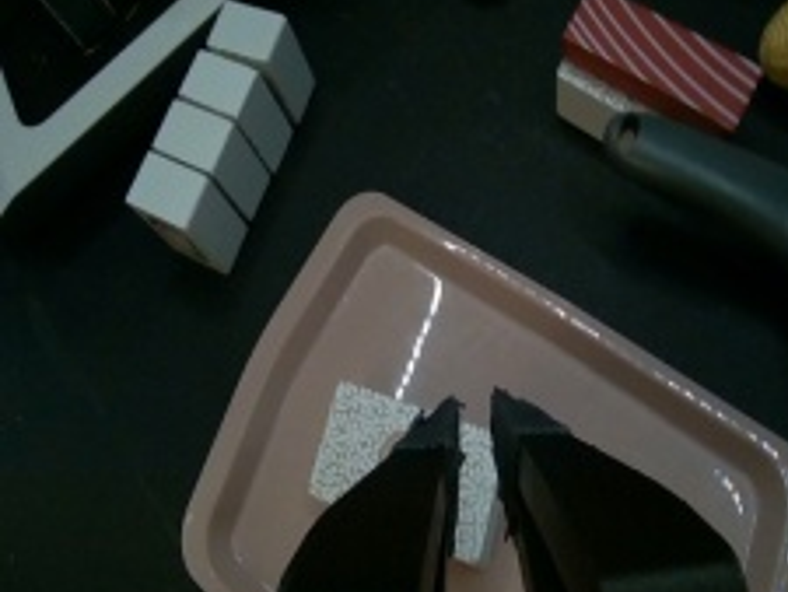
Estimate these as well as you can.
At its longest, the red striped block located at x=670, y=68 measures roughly 7.5 cm.
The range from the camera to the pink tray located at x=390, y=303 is 24.9 cm.
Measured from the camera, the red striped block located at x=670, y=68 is 21.9 cm away.
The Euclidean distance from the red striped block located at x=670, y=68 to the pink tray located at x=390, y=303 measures 13.7 cm.
